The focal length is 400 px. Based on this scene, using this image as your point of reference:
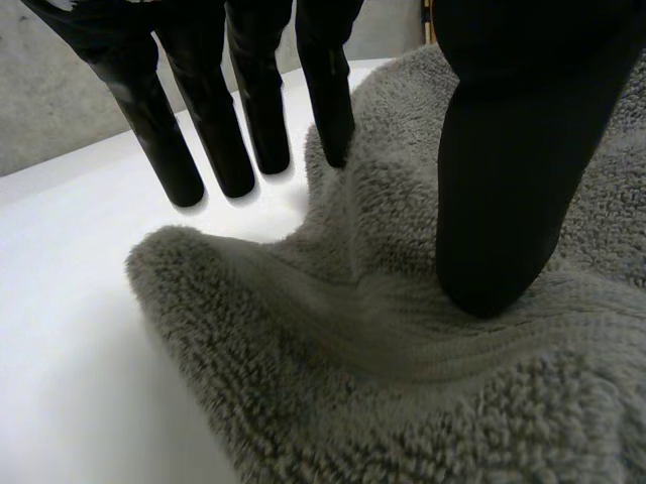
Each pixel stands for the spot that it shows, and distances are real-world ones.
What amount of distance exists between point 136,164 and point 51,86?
0.626ft

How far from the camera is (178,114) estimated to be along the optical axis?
66.9cm

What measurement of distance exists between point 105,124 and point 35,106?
0.090 m

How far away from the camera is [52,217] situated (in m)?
0.390

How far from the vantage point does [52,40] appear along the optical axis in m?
0.528

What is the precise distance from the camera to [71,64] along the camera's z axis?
549 mm

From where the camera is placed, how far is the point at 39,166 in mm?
534

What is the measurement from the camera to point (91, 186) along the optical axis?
0.448 m

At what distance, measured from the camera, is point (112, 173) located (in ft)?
1.546

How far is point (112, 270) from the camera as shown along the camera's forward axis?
292 millimetres

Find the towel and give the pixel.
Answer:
[404, 382]

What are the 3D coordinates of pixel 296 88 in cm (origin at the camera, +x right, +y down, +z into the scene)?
(-5.0, -28.6, 71.7)

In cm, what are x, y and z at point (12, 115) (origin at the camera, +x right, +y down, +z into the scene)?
(-40.7, -17.0, 51.3)

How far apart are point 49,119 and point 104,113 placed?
2.92 inches
